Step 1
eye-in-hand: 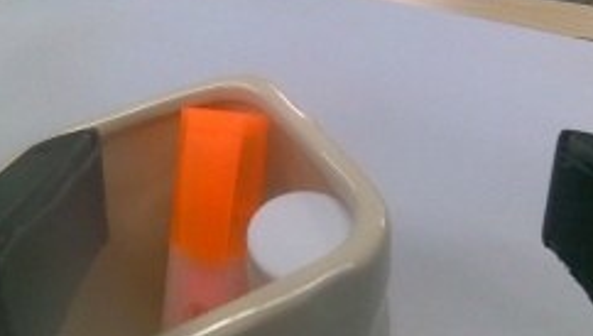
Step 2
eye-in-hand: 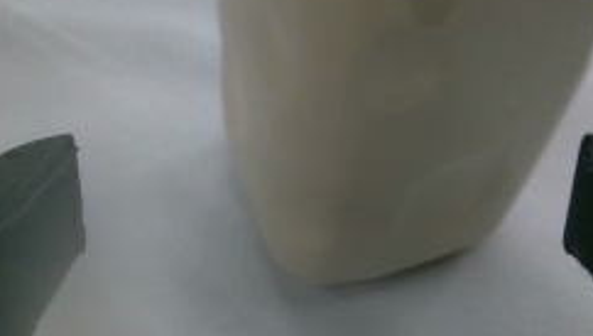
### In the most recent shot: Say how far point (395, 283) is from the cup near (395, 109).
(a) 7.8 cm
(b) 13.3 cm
(a)

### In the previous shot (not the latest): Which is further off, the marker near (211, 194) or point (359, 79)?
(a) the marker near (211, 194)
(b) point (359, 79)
(b)

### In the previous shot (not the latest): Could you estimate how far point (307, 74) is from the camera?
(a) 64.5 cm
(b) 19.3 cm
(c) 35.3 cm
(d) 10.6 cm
(c)

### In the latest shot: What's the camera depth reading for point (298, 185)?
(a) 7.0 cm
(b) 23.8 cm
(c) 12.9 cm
(c)

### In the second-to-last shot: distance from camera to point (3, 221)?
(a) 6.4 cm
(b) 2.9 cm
(a)

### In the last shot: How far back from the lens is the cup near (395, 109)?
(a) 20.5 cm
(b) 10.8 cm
(b)

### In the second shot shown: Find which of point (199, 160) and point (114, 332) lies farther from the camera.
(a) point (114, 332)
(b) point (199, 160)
(b)

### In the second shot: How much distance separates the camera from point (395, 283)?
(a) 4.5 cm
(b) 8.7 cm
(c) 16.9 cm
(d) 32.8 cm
(c)

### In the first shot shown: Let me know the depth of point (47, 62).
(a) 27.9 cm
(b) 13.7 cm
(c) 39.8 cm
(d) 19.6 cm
(c)

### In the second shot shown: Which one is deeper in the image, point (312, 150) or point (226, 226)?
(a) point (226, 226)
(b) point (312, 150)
(a)

